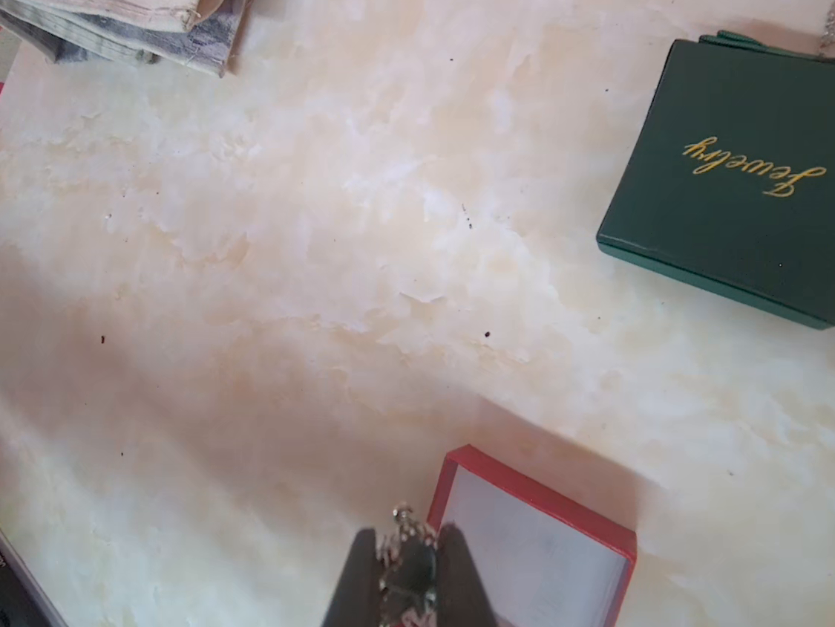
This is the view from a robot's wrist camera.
### Check the distance from my fingertips to the red box at <555, 558>. I need it in m. Answer in JSON.
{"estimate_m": 0.158}

### Check the distance from my fingertips to the green box at <752, 189>. I need it in m. Answer in JSON.
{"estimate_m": 0.178}

